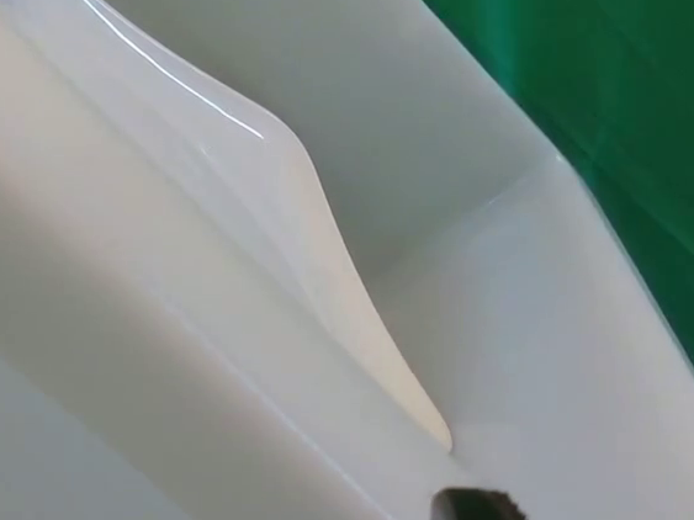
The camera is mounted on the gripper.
Looking at this photo, what's the depth of the point at (21, 439)? Answer in mm. Digits only.

115

Looking at this photo, what's the depth of the point at (127, 41)? Answer in mm. Digits only.

478

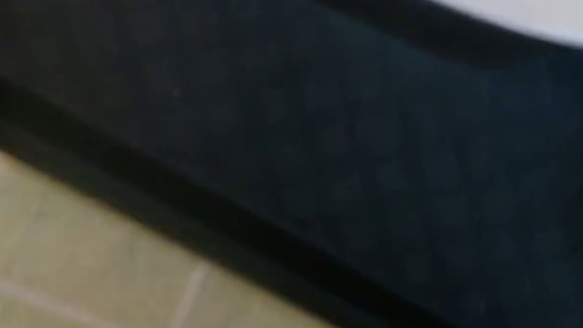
Looking at this photo, what's the depth of the point at (350, 265)? Answer in mm. Digits only.

200

Looking at this photo, what's the depth of the point at (110, 225)? Answer in mm. Digits only.

200

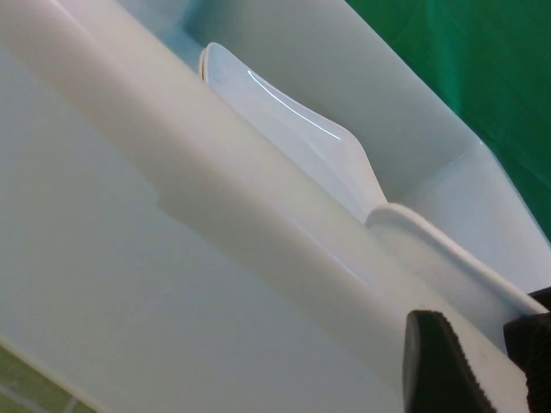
Looking at this photo, what's the depth of the point at (247, 205)? Answer in mm. Digits only.

101

Looking at this photo, what's the depth of the point at (333, 240)? Answer in mm. Digits only.

105

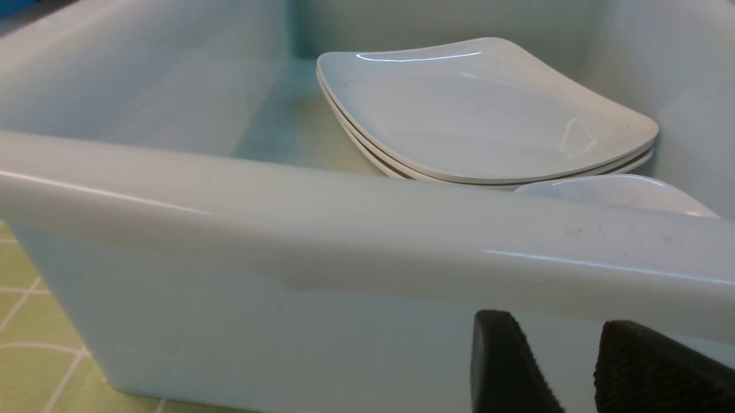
Looking at this photo, what's the depth of the point at (612, 110)? Answer in mm. Digits only.

421

Looking at this photo, what's the depth of the point at (512, 197)? Answer in mm. Digits only.

111

